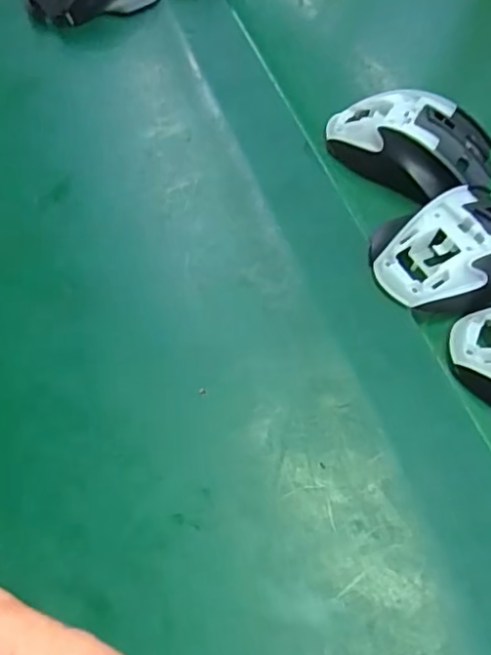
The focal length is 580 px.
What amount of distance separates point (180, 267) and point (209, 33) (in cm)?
24.0

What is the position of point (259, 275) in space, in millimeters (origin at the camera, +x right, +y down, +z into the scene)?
(8, -31, 351)

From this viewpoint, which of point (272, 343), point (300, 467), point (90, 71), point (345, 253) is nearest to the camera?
point (300, 467)

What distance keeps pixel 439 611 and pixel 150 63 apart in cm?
41.7

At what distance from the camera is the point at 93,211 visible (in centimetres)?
37.3

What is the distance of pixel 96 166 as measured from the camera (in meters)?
0.391

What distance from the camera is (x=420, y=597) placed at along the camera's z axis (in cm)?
25.8

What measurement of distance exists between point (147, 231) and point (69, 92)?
14.7 centimetres

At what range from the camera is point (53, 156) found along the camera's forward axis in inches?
15.48

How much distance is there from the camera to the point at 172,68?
0.451 meters

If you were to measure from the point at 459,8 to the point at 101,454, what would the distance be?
812 millimetres

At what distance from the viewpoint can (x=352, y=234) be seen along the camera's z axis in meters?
0.376

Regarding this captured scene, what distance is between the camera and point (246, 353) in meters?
0.322

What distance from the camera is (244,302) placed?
13.38 inches

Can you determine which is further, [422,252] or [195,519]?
[422,252]

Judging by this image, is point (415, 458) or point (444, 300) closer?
point (415, 458)

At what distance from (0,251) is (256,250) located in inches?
6.18

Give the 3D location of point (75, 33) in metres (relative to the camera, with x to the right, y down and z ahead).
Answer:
(-0.137, -0.236, 0.473)

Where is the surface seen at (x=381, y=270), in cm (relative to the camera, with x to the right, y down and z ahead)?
(8.1, -3.4, 35.4)

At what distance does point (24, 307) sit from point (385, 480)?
21.9 centimetres

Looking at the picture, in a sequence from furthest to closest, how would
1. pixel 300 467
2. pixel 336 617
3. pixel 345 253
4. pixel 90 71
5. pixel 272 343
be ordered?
pixel 90 71, pixel 345 253, pixel 272 343, pixel 300 467, pixel 336 617

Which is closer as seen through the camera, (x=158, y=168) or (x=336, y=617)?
(x=336, y=617)

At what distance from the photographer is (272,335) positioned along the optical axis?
1.079ft
